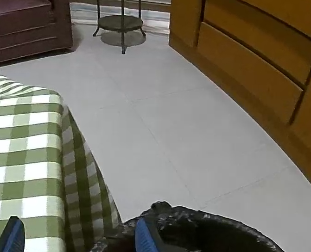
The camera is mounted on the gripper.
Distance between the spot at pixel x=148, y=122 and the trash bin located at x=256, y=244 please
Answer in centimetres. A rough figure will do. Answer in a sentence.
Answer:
From the spot at pixel x=148, y=122 to the trash bin located at x=256, y=244 it is 97 cm.
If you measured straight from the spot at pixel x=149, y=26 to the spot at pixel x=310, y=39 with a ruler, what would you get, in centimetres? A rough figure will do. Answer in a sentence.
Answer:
Going straight from the spot at pixel x=149, y=26 to the spot at pixel x=310, y=39 covers 126 cm.
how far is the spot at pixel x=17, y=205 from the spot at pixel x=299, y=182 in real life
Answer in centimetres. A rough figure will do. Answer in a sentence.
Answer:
The straight-line distance between the spot at pixel x=299, y=182 and the spot at pixel x=17, y=205 is 110 cm.
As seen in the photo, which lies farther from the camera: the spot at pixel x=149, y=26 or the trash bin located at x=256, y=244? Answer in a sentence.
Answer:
Between the trash bin located at x=256, y=244 and the spot at pixel x=149, y=26, the one that lies farther from the camera is the spot at pixel x=149, y=26.
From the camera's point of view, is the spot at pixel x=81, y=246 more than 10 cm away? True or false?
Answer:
True.
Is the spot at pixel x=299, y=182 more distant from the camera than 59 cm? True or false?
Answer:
True.
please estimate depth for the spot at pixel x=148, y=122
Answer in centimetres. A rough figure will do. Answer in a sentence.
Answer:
By my estimate, the spot at pixel x=148, y=122 is 120 cm from the camera.
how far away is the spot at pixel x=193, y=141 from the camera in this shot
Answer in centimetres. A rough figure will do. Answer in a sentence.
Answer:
Relative to the camera, the spot at pixel x=193, y=141 sits at a depth of 113 cm.
